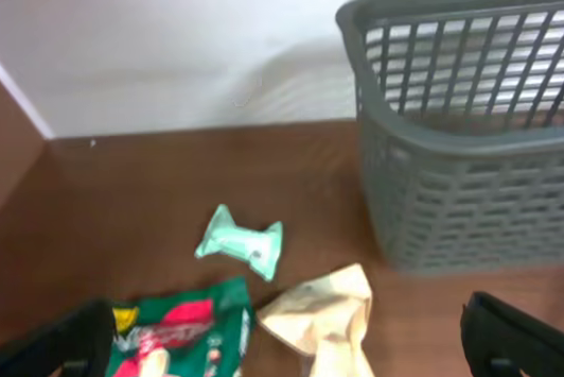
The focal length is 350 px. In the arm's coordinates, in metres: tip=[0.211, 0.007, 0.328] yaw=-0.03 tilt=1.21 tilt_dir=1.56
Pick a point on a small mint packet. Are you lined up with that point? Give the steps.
Small mint packet: at (239, 243)
Where the gripper would land if lowered vertically: below the image
Error right in the image ~ -0.099 m
Error up in the image ~ 0.237 m
Image right, in the arm's axes = (cos(yaw), sin(yaw)) = (cos(-0.03), sin(-0.03)) = (1.000, -0.030)
Image up, in the arm's axes = (-sin(yaw), cos(yaw)) = (0.030, 1.000)
Move = error right * image right + error up * image up = -0.099 * (1.000, -0.030) + 0.237 * (0.030, 1.000) = (-0.092, 0.240) m
New position = tip + move = (0.211, 0.007) + (-0.092, 0.240) = (0.119, 0.247) m
Distance to move = sqrt((-0.092)**2 + 0.240**2) = 0.257 m
Lined up (within 0.02 m)? 0.257 >= 0.02, so no
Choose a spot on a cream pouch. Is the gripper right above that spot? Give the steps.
Cream pouch: at (327, 318)
Where the gripper would land if lowered vertically: below the image
Error right in the image ~ 0.018 m
Error up in the image ~ 0.126 m
Image right, in the arm's axes = (cos(yaw), sin(yaw)) = (cos(-0.03), sin(-0.03)) = (1.000, -0.030)
Image up, in the arm's axes = (-sin(yaw), cos(yaw)) = (0.030, 1.000)
Move = error right * image right + error up * image up = 0.018 * (1.000, -0.030) + 0.126 * (0.030, 1.000) = (0.022, 0.125) m
New position = tip + move = (0.211, 0.007) + (0.022, 0.125) = (0.233, 0.132) m
Distance to move = sqrt(0.022**2 + 0.125**2) = 0.127 m
Lined up (within 0.02 m)? 0.127 >= 0.02, so no
